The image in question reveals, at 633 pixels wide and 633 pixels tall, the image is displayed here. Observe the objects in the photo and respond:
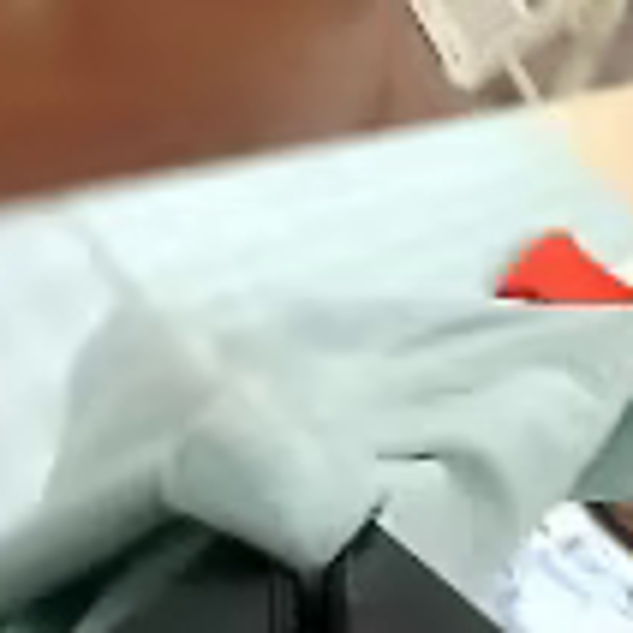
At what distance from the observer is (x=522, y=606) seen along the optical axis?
1.149 metres

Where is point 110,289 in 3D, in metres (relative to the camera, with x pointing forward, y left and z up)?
(1.126, 0.161, 0.021)

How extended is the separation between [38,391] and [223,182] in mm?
443

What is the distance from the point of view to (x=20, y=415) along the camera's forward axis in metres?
0.954

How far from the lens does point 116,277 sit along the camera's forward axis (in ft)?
3.749

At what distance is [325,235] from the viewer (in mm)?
1427

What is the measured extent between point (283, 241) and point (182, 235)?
140 millimetres

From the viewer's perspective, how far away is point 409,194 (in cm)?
163.7

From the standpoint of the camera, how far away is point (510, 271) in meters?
1.596

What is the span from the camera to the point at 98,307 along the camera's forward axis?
1.098 m

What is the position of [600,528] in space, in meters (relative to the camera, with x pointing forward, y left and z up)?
(1.321, -0.262, -0.196)

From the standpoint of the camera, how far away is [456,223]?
1666 mm

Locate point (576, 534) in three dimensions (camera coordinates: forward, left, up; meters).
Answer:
(1.285, -0.233, -0.196)

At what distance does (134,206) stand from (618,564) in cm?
53.8

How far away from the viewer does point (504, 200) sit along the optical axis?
5.976ft

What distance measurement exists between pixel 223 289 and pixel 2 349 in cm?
28.1
